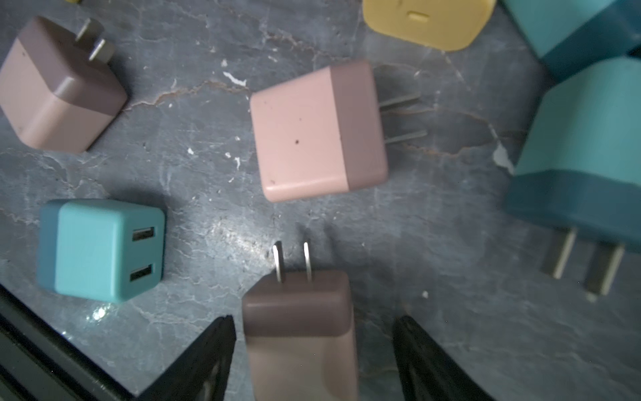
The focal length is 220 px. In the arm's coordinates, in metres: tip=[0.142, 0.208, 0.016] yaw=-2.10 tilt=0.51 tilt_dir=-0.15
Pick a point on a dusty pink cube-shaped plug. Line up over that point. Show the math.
Dusty pink cube-shaped plug: pixel (300, 333)
Going straight down, the gripper lands at: (315, 327)
Offset right in the picture ≈ -0.002 m
Offset up in the picture ≈ 0.006 m (as if seen from straight overhead; perspective puts the point's pixel below the landing spot)
Picture right, in the arm's axes = (cos(yaw), sin(yaw)) = (cos(-2.10), sin(-2.10)) = (-0.505, -0.863)
Picture up, in the arm's axes = (-sin(yaw), cos(yaw)) = (0.863, -0.505)
Move = offset right · picture right + offset up · picture up = -0.002 · (-0.505, -0.863) + 0.006 · (0.863, -0.505) = (0.006, -0.001) m
Goal = tip + move = (0.142, 0.208) + (0.006, -0.001) = (0.148, 0.207) m
Length of the move = √(0.006² + (-0.001)²) = 0.006 m
Lined up before the move (within 0.02 m)? 0.006 < 0.02, so yes
